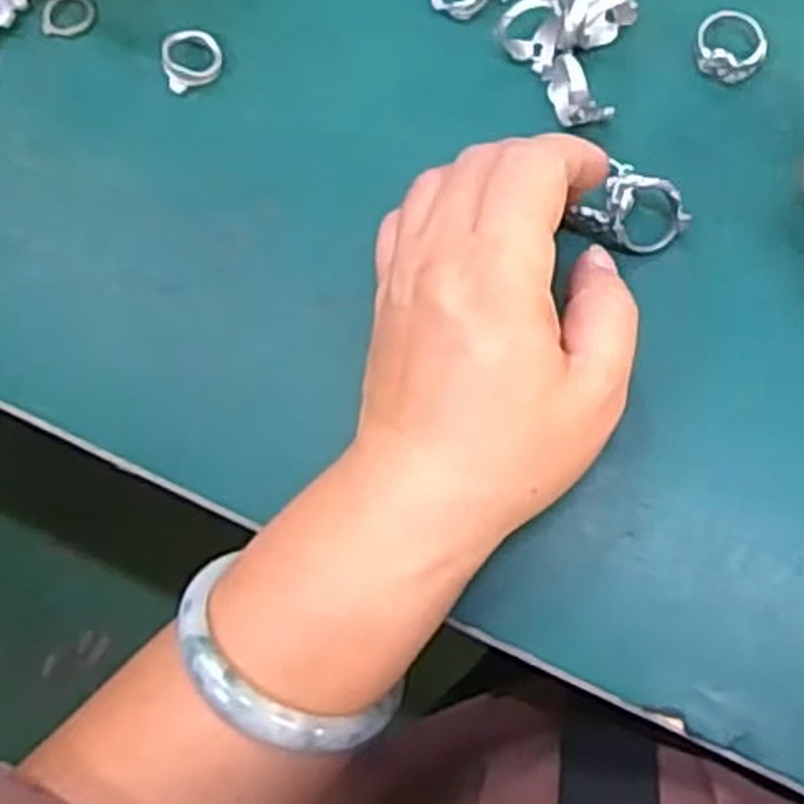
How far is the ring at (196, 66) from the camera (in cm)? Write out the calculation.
Edges: (188, 28), (188, 95)
Actual span ~ 2.4 cm
Span in the image = 95 - 28 = 67 px
Focal length ~ 970 px
Distance from the camera = focal length * actual span / span in the image = 970 * 2.4 / 67 = 34.7 cm
